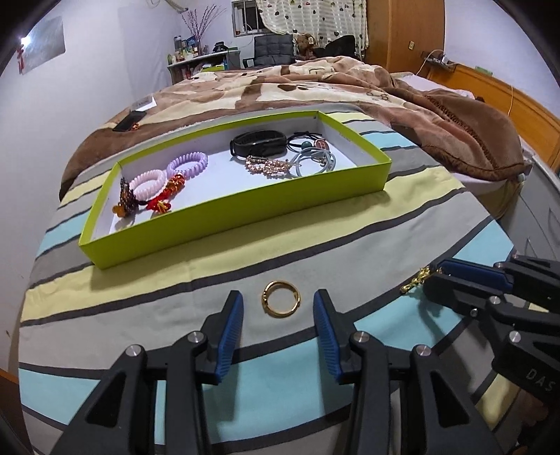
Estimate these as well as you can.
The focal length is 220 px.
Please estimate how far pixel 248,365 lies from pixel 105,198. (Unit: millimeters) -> about 213mm
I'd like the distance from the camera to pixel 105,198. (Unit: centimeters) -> about 17.2cm
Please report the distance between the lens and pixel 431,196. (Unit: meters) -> about 0.180m
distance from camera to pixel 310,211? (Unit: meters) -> about 0.170m
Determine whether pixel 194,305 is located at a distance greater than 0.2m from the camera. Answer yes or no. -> no
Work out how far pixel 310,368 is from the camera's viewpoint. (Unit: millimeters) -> about 98mm
